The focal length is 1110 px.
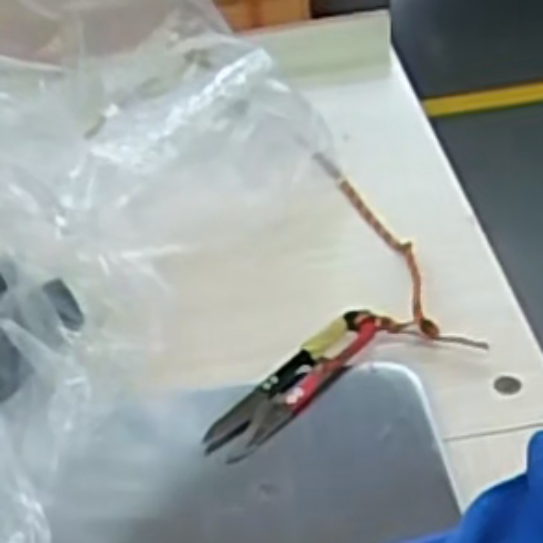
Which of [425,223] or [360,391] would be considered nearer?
[360,391]

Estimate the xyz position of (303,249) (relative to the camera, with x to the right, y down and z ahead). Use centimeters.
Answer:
(1.7, -1.1, 59.6)

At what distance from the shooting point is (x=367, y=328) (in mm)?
520

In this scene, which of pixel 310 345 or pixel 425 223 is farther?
pixel 425 223

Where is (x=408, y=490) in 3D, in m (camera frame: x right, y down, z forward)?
(0.057, 0.090, 0.452)

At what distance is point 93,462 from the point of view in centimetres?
49.4

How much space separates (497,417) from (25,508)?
0.21 metres

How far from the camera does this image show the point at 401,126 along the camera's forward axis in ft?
2.28

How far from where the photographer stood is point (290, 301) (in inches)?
22.49

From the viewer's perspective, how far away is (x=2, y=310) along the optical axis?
0.49 meters

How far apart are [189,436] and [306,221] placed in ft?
0.50

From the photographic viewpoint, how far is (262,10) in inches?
88.33

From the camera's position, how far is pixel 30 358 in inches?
18.67

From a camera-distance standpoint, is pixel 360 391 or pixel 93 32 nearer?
pixel 360 391

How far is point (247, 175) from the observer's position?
618 millimetres

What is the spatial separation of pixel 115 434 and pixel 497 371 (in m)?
0.18

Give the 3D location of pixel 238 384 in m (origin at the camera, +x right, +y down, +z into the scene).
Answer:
(-0.016, 0.054, 0.525)

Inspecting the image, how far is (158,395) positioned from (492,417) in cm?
15.2

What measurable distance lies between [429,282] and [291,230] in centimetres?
8.9

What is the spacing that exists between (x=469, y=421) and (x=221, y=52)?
0.25 metres

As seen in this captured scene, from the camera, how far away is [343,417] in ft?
1.57
